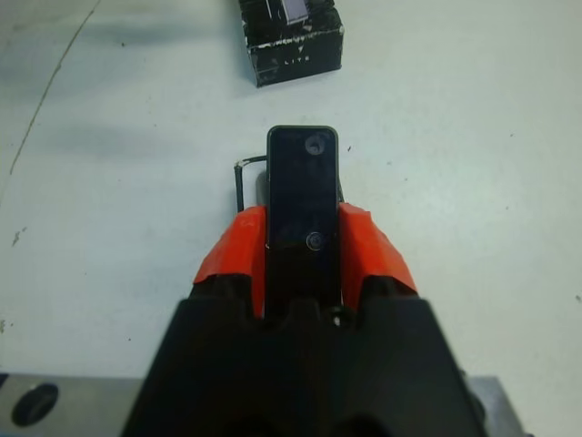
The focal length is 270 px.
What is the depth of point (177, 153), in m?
0.162
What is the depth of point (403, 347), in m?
0.052
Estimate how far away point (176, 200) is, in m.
0.153
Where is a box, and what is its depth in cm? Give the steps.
Location: (294, 36)
Endpoints: (247, 43), (341, 27)
Size in the image = √((341 − 247)² + (43 − 27)²) = 95 px
True size ≈ 5.3 cm
Distance = focal length × true size / size in the image = 270 × 5.3 / 95 = 15.1 cm
